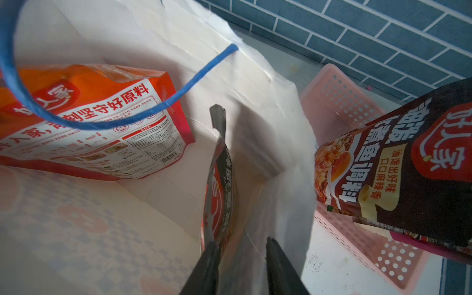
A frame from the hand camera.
Moving straight along its axis, the tool tip reaches the level of the pink basket at (338, 109) after 349mm.
To be in line with the pink basket at (338, 109), the fingertips should slide 243mm to the right.
